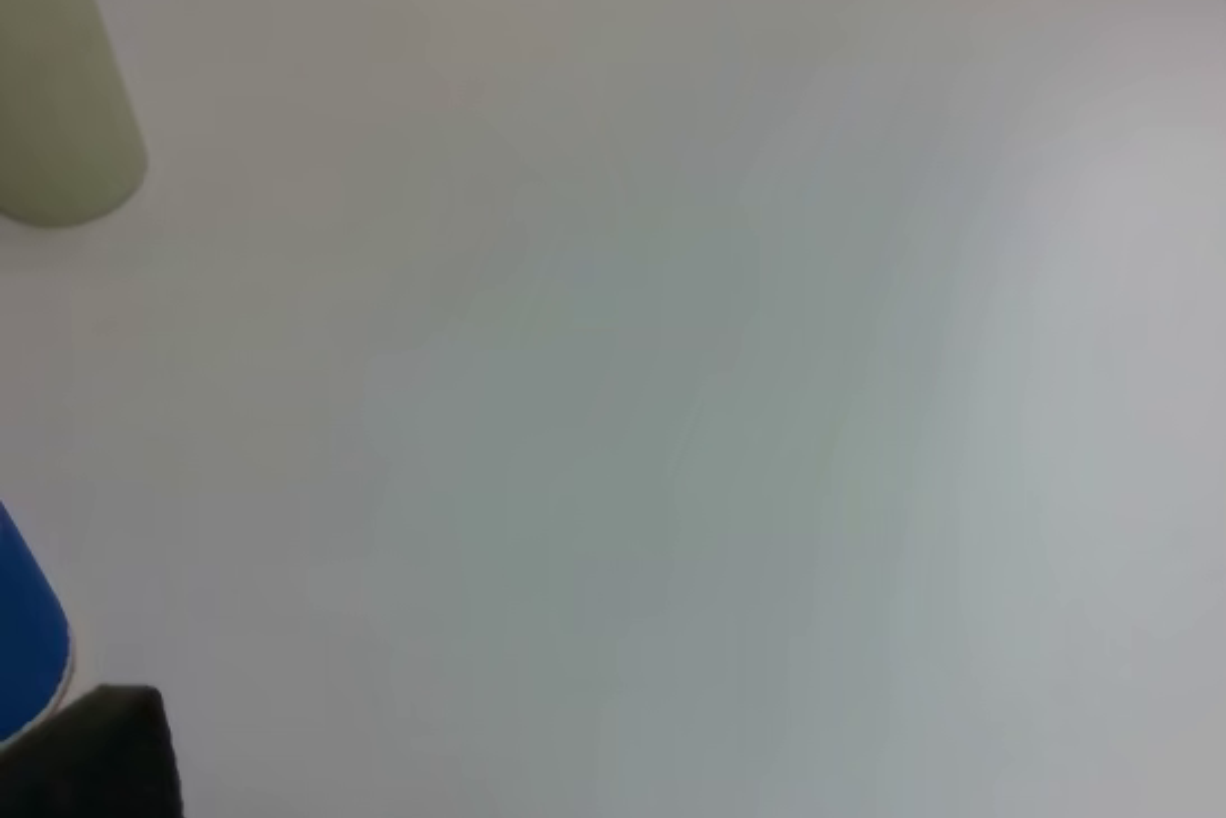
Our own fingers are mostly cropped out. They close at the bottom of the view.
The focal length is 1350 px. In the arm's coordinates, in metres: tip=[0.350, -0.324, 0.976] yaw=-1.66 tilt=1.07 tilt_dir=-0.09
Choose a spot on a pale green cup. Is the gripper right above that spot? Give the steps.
Pale green cup: at (57, 88)
Spot straight below the gripper: below the image
Offset right in the image ≈ -0.196 m
Offset up in the image ≈ 0.288 m
Image right, in the arm's axes = (cos(yaw), sin(yaw)) = (cos(-1.66), sin(-1.66)) = (-0.089, -0.996)
Image up, in the arm's axes = (-sin(yaw), cos(yaw)) = (0.996, -0.089)
Move = offset right × image right + offset up × image up = -0.196 × (-0.089, -0.996) + 0.288 × (0.996, -0.089) = (0.304, 0.170) m
Target = tip + move = (0.350, -0.324) + (0.304, 0.170) = (0.654, -0.154) m
Length of the move = √(0.304² + 0.170²) = 0.348 m
Lined up (within 0.02 m)? 0.348 ≥ 0.02, so no
